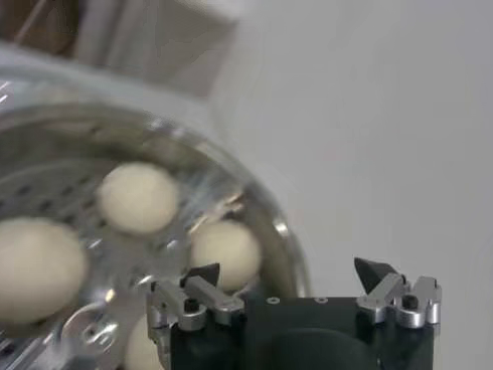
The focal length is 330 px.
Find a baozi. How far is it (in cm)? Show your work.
Position in the image: (138, 197)
Edge pixels: (98, 198), (178, 198)
Size in pixels = 178 − 98 = 80 px
Actual size ≈ 7.5 cm
Depth = focal length × actual size / size in pixels = 330 × 7.5 / 80 = 30.9 cm
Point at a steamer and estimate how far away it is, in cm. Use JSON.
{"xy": [282, 242], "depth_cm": 36.1}
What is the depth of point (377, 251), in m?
0.494
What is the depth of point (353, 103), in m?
0.555
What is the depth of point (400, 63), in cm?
50.0
